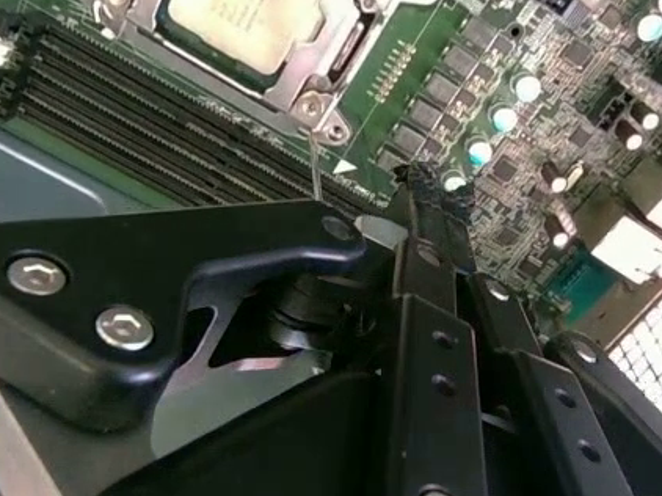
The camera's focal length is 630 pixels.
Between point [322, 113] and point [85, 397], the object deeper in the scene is point [322, 113].
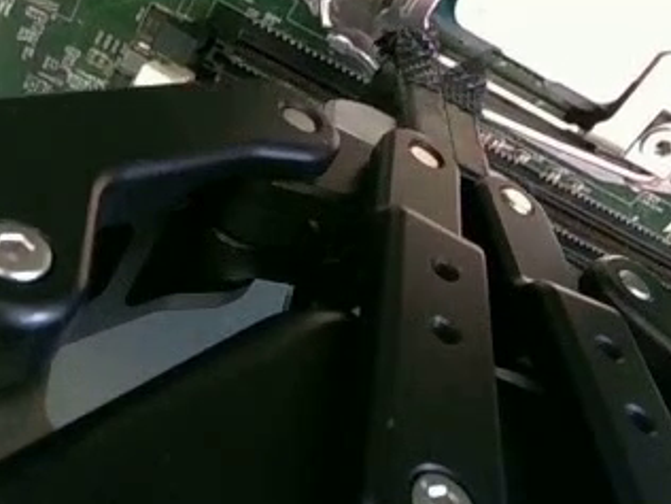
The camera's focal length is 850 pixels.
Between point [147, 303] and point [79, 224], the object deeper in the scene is point [147, 303].
